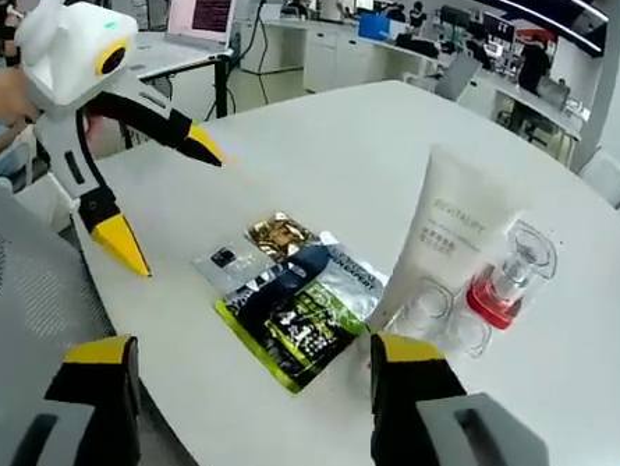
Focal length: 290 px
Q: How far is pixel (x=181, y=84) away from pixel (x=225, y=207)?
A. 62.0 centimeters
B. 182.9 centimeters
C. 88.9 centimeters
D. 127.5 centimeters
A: B
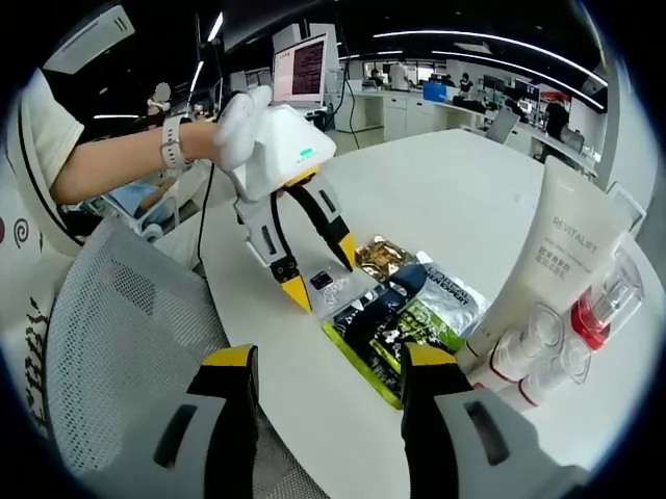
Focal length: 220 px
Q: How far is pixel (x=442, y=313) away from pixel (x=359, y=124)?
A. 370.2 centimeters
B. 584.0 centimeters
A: A
